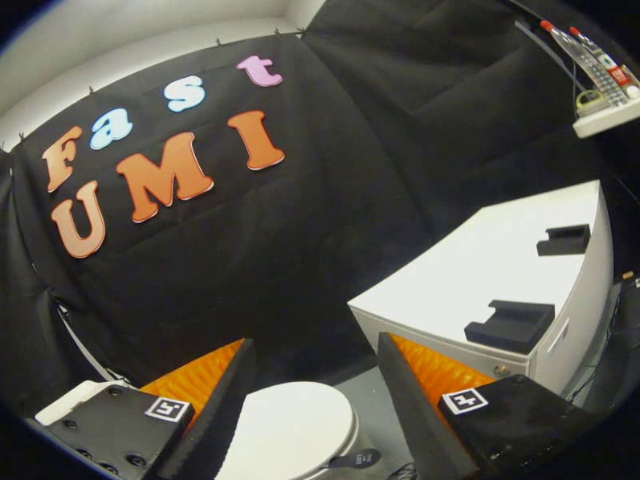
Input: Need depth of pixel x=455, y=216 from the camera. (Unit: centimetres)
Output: 114.9cm
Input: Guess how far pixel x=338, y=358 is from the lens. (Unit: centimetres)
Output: 125.9cm
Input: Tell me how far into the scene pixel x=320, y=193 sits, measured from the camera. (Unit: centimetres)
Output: 118.6cm
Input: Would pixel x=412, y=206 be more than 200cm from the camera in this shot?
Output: No
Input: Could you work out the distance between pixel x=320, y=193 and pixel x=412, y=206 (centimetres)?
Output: 47.8cm
